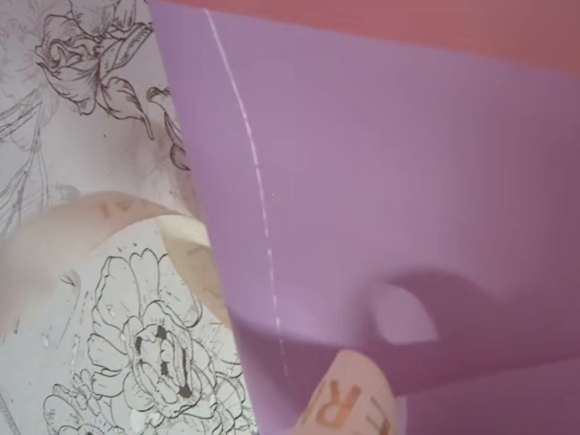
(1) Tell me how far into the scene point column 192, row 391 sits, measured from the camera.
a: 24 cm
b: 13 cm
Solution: a
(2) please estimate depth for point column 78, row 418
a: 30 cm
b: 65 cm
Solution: a
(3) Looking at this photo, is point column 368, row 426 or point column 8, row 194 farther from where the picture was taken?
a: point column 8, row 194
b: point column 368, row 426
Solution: a
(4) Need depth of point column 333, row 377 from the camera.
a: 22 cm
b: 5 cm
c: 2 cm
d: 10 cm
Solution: d
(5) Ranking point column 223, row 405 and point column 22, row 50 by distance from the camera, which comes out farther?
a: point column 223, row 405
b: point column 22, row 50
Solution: b
